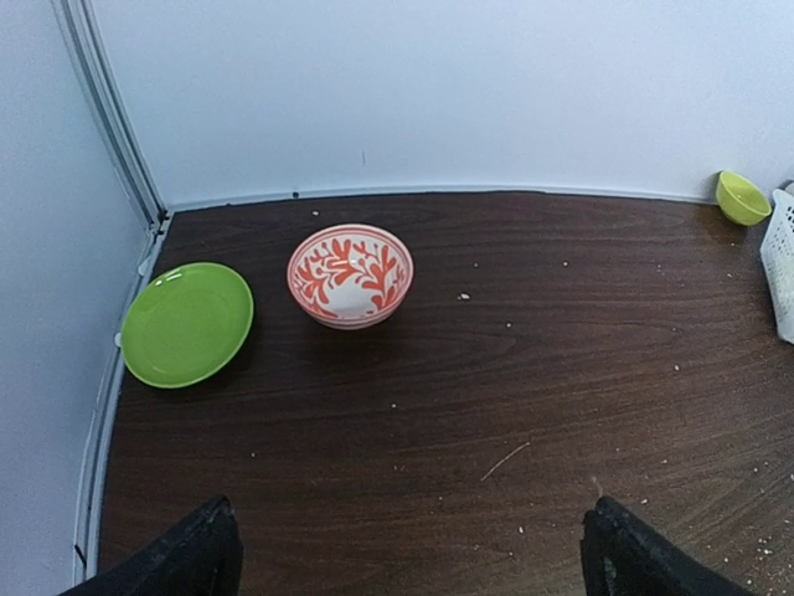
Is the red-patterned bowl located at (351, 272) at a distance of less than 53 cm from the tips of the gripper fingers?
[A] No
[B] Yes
B
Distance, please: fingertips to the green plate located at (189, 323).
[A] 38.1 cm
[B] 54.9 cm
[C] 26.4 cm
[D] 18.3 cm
A
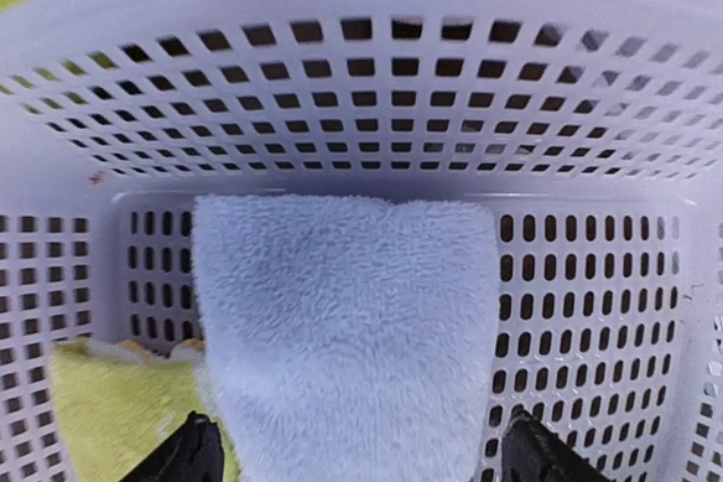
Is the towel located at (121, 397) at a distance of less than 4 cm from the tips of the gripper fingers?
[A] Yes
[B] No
B
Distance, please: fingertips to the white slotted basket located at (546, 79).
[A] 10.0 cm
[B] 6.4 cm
A
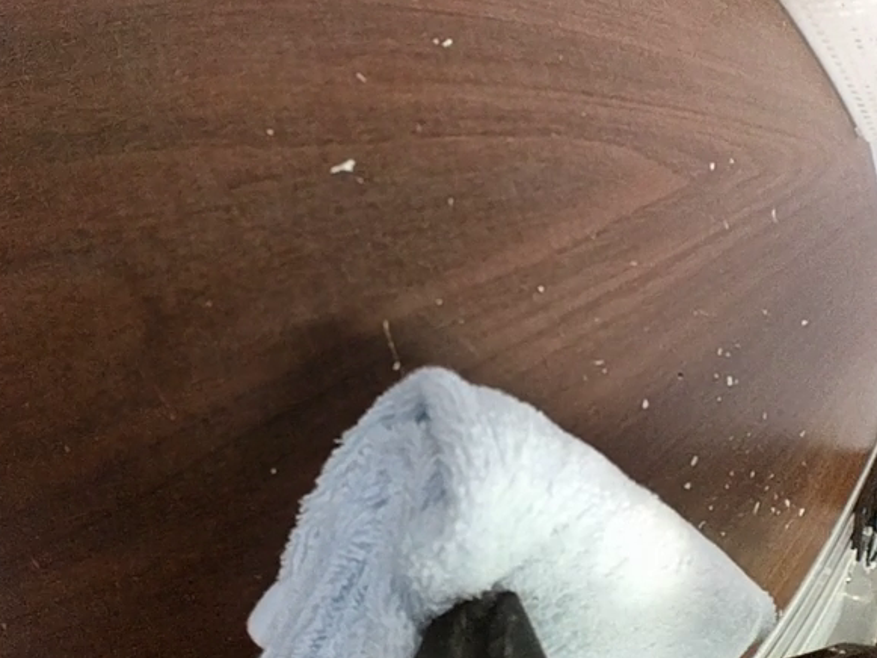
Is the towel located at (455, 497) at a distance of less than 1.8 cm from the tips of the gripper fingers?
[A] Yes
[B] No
B
